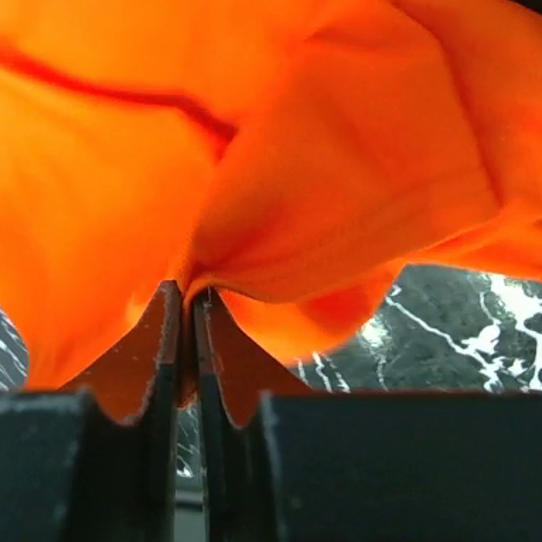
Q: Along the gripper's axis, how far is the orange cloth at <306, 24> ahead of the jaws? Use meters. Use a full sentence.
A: The forward offset of the orange cloth at <306, 24> from the gripper's fingertips along the tool axis is 0.109 m.
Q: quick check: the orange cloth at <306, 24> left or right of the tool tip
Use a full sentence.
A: Compared with the jaws, the orange cloth at <306, 24> is off to the right.
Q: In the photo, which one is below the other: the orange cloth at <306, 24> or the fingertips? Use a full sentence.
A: In the photo, the fingertips are below the orange cloth at <306, 24>.
